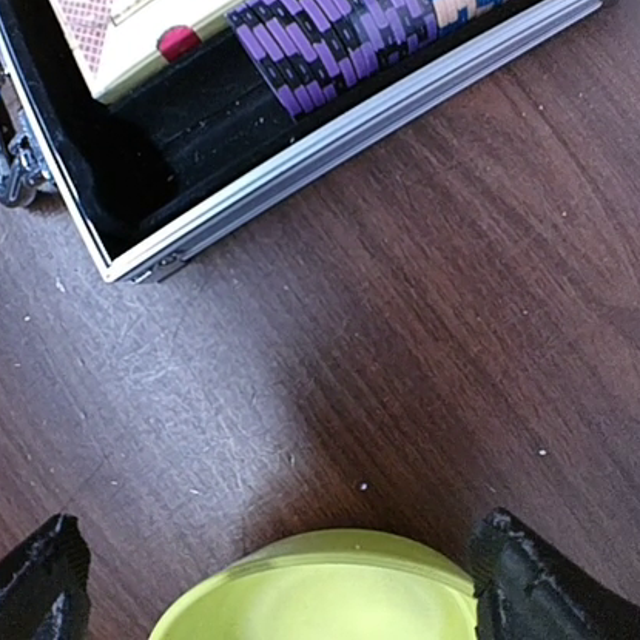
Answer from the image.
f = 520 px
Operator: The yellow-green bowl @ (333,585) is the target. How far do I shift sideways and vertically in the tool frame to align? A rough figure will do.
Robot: right: 2 centimetres, then down: 7 centimetres
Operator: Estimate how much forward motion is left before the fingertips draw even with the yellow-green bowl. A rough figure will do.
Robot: 4 centimetres
